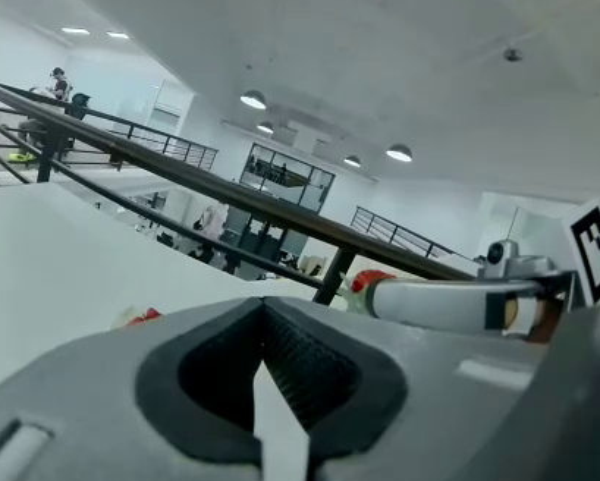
<question>Find the distance between the spot at pixel (84, 263) and the camera.</question>
<answer>0.39 m</answer>
<question>Judge whether the spot at pixel (181, 43) lies more than 6 m away from the camera. (yes/no)</question>
<answer>no</answer>
<question>Taking depth into account, what's the distance between the spot at pixel (427, 12) and the spot at pixel (426, 63)?</question>
<answer>1.07 m</answer>
<question>Between the spot at pixel (414, 90) and the spot at pixel (427, 12), which is further from where the shot was taken?</question>
<answer>the spot at pixel (414, 90)</answer>
<question>How much more distant than the spot at pixel (373, 244) is the spot at pixel (426, 63)?</question>
<answer>1.95 m</answer>
<question>what depth is the spot at pixel (390, 43) at</question>
<answer>2.61 m</answer>
<question>How far off is the spot at pixel (390, 43) from the spot at pixel (414, 90)?</question>
<answer>1.27 m</answer>
